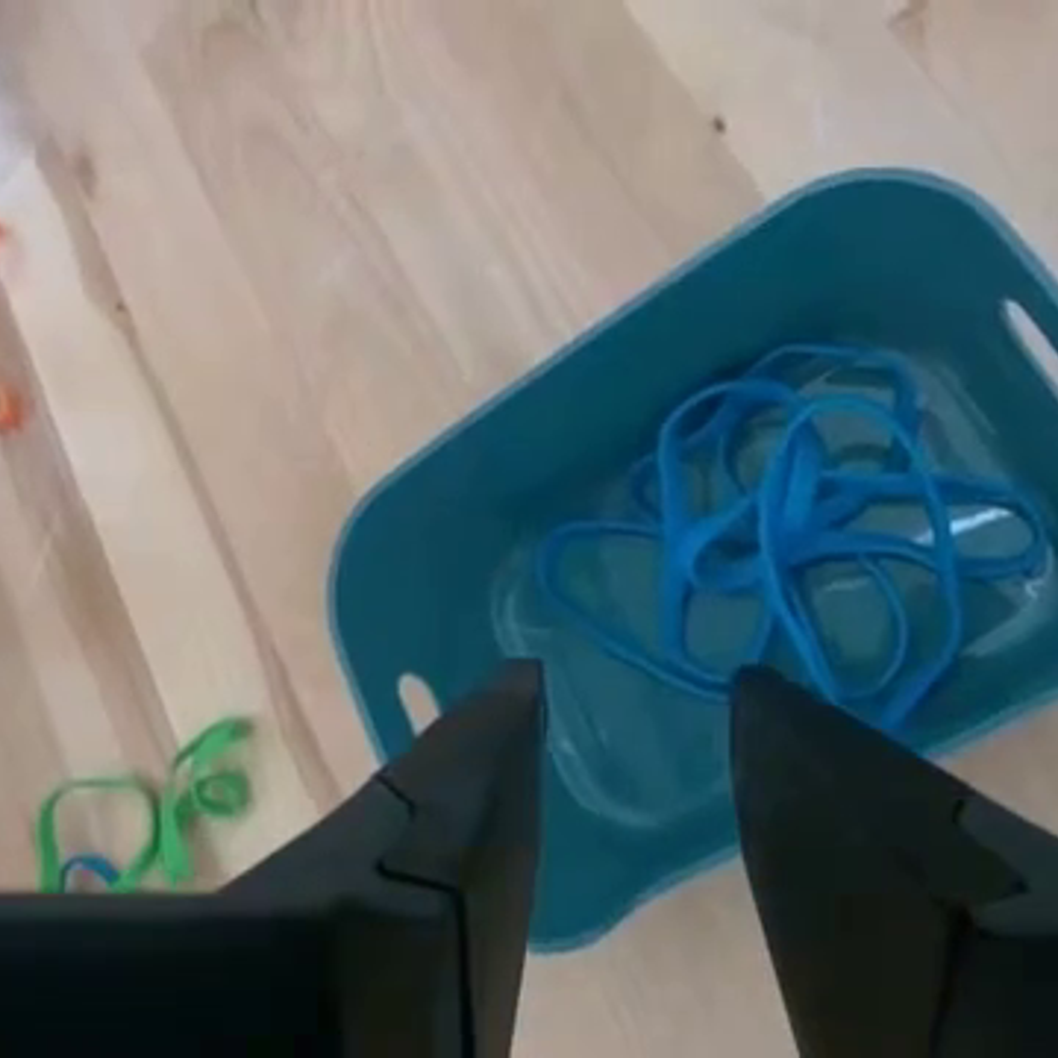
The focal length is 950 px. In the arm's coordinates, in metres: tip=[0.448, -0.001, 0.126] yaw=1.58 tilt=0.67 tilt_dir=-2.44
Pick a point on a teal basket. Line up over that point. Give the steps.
Teal basket: pixel (883, 263)
Where the gripper would land: (844, 683)
Offset right in the picture ≈ 0.018 m
Offset up in the picture ≈ 0.084 m
Picture right, in the arm's axes = (cos(yaw), sin(yaw)) = (cos(1.58), sin(1.58)) = (-0.009, 1.000)
Picture up, in the arm's axes = (-sin(yaw), cos(yaw)) = (-1.000, -0.009)
Move = offset right × picture right + offset up × picture up = 0.018 × (-0.009, 1.000) + 0.084 × (-1.000, -0.009) = (-0.084, 0.017) m
Target = tip + move = (0.448, -0.001) + (-0.084, 0.017) = (0.364, 0.016) m
Length of the move = √((-0.084)² + 0.017²) = 0.086 m
Lined up to begin with (within 0.02 m)? 0.086 ≥ 0.02, so no
